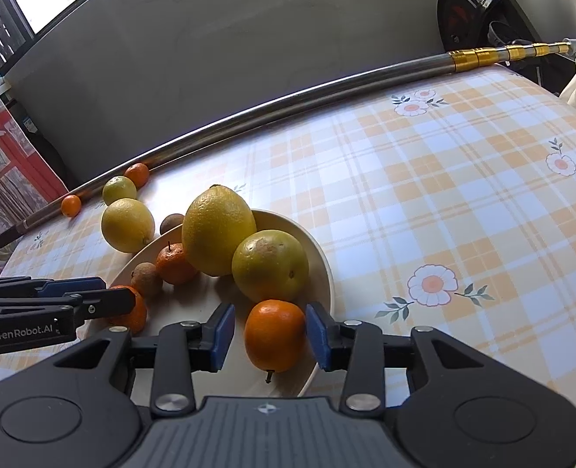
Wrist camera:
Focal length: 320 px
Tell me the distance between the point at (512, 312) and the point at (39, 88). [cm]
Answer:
188.9 centimeters.
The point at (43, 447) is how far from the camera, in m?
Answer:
0.034 meters.
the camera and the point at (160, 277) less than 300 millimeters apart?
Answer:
Yes.
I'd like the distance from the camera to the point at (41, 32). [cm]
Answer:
105.1 centimeters.
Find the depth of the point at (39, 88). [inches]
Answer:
46.1 inches.
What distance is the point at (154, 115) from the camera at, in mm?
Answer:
1377 millimeters.
